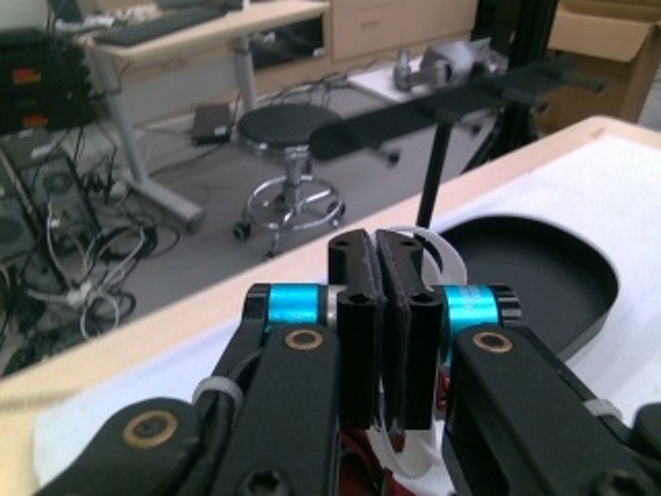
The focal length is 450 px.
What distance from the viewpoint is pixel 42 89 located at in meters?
2.26

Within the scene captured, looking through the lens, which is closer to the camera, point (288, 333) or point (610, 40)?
point (288, 333)

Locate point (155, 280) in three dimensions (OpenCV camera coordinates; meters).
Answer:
(-0.557, 0.102, 1.426)

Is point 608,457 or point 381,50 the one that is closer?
point 608,457

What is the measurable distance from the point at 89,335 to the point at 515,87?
126.3cm

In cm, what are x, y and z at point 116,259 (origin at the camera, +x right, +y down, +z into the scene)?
(-71.7, 3.8, 149.7)

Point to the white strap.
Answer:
(428,246)

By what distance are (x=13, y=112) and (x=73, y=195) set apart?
3.958 feet

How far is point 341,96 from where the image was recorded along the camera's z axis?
267.8cm

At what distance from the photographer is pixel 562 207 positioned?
20.56 inches

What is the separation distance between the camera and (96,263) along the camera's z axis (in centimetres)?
148.5

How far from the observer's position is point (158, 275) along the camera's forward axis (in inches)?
56.84

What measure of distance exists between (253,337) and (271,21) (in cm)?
155.7

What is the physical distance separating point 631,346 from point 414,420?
363mm

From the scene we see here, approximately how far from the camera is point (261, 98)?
2708 mm

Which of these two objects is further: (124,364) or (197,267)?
(197,267)

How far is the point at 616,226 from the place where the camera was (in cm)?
49.2

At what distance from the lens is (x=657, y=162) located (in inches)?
23.77
